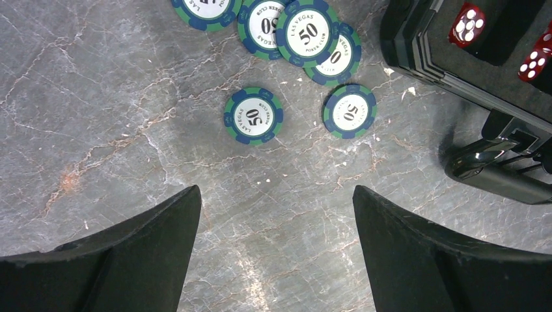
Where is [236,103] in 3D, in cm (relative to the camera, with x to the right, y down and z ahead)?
(-2.9, -3.5, 18.3)

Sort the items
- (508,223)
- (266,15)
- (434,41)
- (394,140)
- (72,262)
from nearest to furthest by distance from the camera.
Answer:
1. (72,262)
2. (434,41)
3. (266,15)
4. (394,140)
5. (508,223)

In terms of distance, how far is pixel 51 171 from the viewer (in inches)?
7.21

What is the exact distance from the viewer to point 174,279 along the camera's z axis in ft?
0.36

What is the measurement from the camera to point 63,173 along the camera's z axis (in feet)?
0.61

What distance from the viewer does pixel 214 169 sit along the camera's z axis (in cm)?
20.3

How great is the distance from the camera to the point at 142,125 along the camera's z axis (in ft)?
0.60

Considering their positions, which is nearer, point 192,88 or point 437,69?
point 437,69

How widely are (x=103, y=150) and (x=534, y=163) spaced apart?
341 mm

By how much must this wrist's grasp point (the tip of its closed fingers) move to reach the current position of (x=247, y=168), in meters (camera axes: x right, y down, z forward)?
(-0.023, -0.010, 0.058)

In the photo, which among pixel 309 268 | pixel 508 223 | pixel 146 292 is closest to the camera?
pixel 146 292

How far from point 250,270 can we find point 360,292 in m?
0.12

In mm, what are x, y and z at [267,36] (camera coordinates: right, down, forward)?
(-8, -73, 170)

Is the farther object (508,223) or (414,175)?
(508,223)

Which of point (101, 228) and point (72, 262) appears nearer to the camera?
point (72, 262)

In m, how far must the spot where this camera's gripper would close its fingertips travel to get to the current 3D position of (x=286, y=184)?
0.07

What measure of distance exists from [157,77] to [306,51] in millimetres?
93

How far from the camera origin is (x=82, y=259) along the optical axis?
2.34 inches

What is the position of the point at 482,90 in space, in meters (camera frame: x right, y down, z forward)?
(0.112, -0.037, 0.155)

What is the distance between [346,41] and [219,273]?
0.691 feet

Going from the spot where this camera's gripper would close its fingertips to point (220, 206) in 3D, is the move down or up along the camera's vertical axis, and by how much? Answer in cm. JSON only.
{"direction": "down", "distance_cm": 1.9}

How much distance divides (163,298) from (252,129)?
0.388 feet

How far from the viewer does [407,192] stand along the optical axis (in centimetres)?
24.4

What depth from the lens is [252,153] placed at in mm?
203

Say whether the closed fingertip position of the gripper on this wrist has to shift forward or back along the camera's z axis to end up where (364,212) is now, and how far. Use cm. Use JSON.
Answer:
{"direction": "back", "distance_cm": 2.1}

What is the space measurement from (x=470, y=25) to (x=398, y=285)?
0.14 meters

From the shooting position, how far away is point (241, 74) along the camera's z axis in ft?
0.59
